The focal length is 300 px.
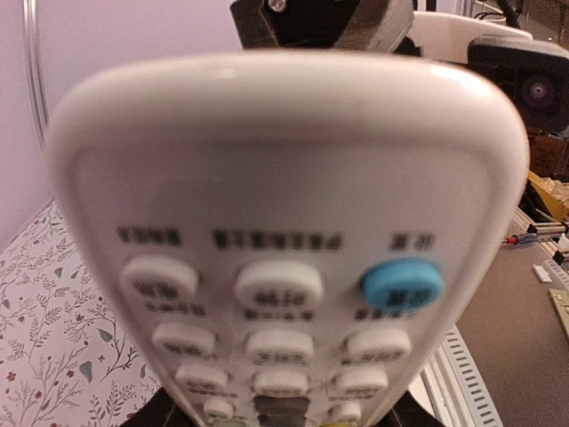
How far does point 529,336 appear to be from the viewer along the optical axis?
336 millimetres

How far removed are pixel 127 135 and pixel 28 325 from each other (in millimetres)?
509

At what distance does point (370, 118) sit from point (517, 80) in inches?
4.59

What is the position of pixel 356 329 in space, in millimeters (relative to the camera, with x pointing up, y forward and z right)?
(-16, 38, 10)

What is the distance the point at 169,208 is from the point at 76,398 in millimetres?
393

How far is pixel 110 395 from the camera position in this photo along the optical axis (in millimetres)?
269

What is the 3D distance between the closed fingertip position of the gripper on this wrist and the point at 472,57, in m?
0.137

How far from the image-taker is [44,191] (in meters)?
0.638

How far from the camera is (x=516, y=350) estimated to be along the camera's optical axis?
32.0 cm

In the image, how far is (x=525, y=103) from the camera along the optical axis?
0.092 metres

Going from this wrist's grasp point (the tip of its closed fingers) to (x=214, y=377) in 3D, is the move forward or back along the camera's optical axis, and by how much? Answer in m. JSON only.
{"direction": "back", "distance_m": 0.051}

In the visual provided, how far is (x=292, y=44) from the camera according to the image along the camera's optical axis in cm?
9.8

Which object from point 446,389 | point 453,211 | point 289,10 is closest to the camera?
point 453,211

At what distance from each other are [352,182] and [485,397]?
0.419m

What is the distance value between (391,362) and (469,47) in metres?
0.120

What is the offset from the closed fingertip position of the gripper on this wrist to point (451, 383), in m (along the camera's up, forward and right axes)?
(-0.166, 0.201, 0.211)

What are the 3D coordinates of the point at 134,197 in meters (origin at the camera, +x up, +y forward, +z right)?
(0.001, 0.030, -0.016)

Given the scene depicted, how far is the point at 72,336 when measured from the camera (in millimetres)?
328

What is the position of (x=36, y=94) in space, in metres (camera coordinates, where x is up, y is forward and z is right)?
(0.288, 0.551, -0.617)

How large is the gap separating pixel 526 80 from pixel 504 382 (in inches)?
15.51

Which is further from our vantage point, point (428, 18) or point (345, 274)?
point (428, 18)

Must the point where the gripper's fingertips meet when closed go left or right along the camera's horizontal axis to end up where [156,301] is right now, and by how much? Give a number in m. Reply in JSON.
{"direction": "left", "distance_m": 0.017}

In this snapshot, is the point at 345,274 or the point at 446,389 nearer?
the point at 345,274

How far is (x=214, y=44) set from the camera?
1.840ft

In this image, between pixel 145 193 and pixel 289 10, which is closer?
pixel 145 193

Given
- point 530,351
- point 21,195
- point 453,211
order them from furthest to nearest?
point 21,195 > point 530,351 > point 453,211

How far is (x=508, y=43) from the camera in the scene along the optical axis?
0.276ft
